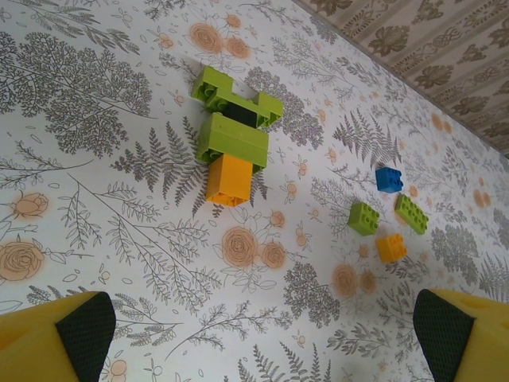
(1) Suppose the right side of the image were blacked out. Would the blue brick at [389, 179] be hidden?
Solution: yes
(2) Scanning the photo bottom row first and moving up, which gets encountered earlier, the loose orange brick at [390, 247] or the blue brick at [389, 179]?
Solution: the loose orange brick
